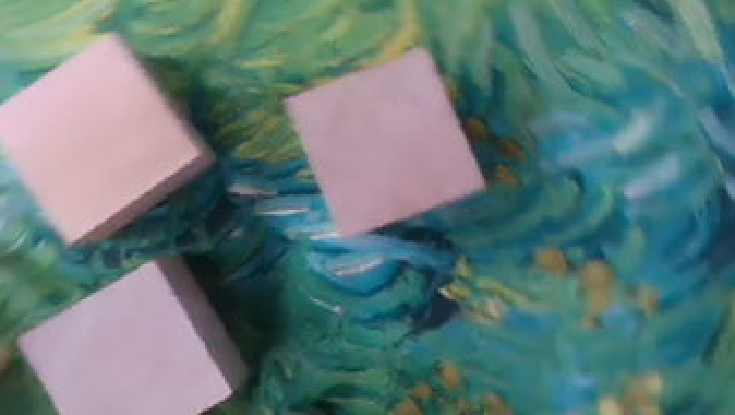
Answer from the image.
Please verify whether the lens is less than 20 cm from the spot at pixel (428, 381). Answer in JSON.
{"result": false}
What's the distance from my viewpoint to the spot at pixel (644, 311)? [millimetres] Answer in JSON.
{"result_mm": 433}
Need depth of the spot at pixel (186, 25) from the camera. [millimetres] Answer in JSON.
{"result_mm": 424}
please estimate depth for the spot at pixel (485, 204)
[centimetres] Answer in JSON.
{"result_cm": 42.9}
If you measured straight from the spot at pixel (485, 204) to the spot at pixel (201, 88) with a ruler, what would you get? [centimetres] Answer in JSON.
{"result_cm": 13.3}
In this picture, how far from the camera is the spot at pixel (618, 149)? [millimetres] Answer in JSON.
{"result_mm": 432}
